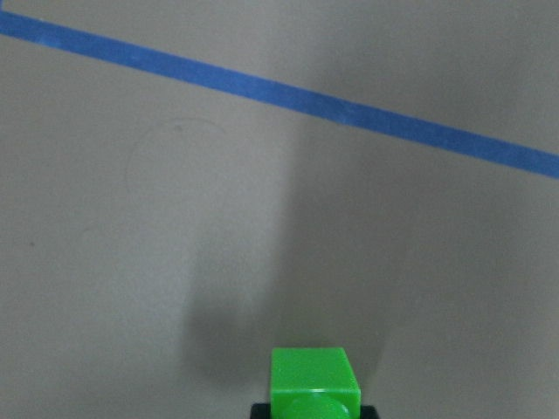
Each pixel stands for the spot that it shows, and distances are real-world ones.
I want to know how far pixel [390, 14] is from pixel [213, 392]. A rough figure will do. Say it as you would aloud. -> Eighteen centimetres.
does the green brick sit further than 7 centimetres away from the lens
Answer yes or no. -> Yes.
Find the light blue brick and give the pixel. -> Not in this picture.
